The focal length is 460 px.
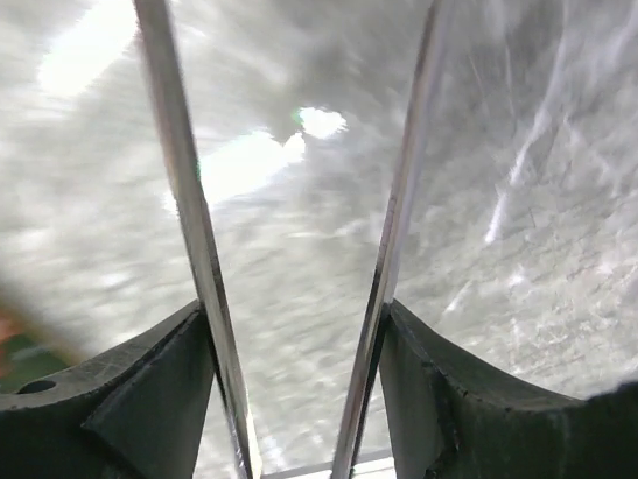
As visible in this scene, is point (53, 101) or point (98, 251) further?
point (98, 251)

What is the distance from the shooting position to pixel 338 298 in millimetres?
224

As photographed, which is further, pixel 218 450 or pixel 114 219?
pixel 218 450

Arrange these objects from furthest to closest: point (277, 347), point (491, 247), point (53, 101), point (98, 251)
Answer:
point (277, 347)
point (98, 251)
point (491, 247)
point (53, 101)

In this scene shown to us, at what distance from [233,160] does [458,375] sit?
12.9 cm

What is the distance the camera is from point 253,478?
0.365m

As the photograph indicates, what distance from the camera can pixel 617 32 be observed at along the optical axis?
0.140 m

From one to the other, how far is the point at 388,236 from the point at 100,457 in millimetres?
148

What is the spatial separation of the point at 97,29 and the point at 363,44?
0.296 ft

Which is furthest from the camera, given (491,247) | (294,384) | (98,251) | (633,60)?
(294,384)

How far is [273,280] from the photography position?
0.725 feet

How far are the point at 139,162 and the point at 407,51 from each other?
0.112 meters

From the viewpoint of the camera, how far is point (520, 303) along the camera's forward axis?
0.704 ft

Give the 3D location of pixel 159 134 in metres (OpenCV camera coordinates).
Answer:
(-0.062, -0.041, 0.177)

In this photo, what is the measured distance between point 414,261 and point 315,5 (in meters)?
0.112

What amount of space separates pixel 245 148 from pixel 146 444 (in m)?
0.119

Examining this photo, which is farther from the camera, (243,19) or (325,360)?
(325,360)

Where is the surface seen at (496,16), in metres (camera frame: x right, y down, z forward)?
(0.054, -0.068, 0.141)

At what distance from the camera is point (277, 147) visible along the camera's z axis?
0.578 feet

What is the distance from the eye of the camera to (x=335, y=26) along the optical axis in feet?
0.483

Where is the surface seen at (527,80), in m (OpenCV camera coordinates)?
(0.069, -0.052, 0.152)

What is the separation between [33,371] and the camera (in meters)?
0.256

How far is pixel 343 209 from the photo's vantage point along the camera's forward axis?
191 mm
